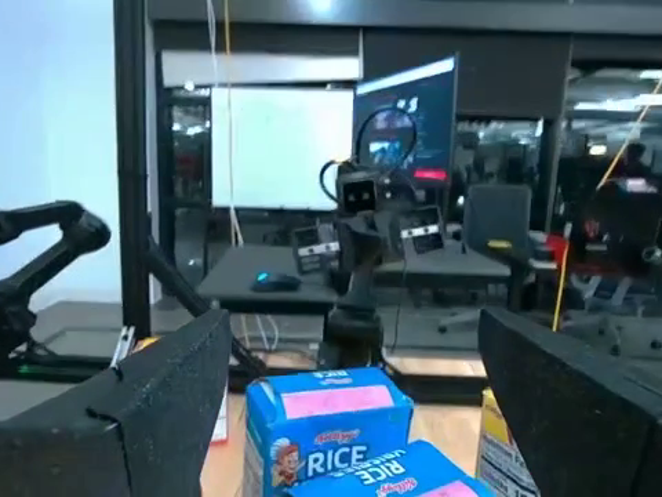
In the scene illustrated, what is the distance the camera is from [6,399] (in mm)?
711

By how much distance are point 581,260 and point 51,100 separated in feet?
12.381

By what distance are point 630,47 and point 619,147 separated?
2.604ft

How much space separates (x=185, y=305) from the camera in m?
0.784

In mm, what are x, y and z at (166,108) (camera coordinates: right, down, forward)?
(-1453, -1233, 3880)

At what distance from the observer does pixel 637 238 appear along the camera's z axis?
2412 millimetres

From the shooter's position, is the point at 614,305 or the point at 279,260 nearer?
the point at 279,260

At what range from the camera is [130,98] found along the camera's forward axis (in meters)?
0.692

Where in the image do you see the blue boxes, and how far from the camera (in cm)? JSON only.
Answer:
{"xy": [342, 435], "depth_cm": 21.1}

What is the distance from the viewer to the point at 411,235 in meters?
0.567

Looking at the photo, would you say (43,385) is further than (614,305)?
No

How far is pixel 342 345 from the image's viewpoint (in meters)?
0.738

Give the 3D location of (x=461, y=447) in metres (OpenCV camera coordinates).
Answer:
(0.184, 0.282, 0.633)

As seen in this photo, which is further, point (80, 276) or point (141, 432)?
point (80, 276)

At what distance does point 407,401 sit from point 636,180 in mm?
2675

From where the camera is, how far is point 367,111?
1547 millimetres

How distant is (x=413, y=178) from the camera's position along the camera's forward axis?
132.4cm

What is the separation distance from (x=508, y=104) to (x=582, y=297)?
1.633m
